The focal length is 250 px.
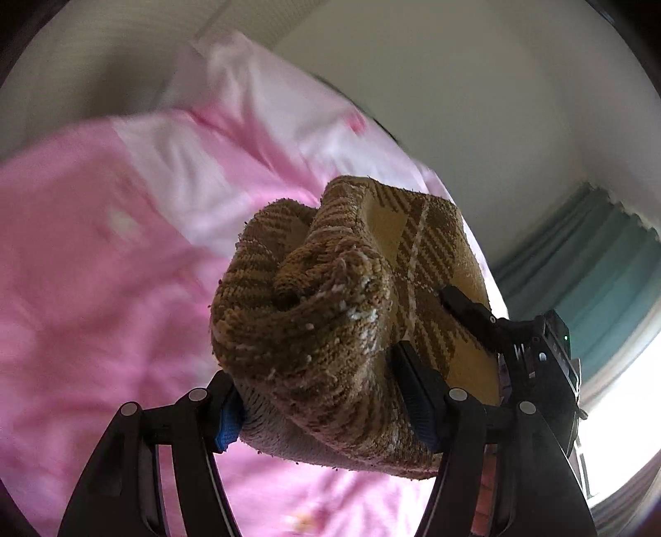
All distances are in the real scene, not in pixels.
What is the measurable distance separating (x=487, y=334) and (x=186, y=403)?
0.530ft

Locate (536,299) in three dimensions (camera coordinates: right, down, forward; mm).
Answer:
(1805, 166, 1634)

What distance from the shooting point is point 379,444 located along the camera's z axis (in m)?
0.074

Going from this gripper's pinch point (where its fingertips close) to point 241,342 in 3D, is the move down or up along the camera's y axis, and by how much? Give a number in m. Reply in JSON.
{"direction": "up", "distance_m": 0.018}

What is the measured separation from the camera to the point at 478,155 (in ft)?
5.921

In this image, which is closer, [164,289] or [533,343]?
[533,343]

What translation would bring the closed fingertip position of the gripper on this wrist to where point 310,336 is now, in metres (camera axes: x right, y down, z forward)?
(-0.004, -0.020, -0.065)

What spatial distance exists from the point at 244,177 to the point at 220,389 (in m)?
0.376

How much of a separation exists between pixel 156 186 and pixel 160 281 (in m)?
0.148

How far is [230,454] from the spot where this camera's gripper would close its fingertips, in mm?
150

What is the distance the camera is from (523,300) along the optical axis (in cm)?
174.3

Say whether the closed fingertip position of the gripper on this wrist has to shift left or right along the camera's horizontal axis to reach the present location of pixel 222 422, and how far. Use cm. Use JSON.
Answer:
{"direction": "left", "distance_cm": 3.1}

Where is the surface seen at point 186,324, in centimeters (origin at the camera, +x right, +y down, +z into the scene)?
(-14.3, 4.6, 22.8)

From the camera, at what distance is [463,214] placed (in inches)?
84.56

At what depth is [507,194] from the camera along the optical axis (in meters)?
1.948

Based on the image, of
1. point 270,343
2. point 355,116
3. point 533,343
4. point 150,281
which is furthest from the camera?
point 355,116

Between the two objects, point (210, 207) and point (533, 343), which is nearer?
point (533, 343)

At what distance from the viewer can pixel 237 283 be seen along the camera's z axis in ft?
0.262

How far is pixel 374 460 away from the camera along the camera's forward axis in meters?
0.076

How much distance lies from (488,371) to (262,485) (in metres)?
0.210

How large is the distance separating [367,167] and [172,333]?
49.9 centimetres

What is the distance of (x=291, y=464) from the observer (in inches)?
8.12

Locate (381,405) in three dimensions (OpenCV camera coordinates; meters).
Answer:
(0.019, 0.044, 0.080)

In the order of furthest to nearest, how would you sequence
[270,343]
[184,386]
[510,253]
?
[510,253] > [184,386] > [270,343]

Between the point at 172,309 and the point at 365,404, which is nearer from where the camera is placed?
the point at 365,404

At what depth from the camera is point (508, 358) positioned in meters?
0.130

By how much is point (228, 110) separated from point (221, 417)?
0.512m
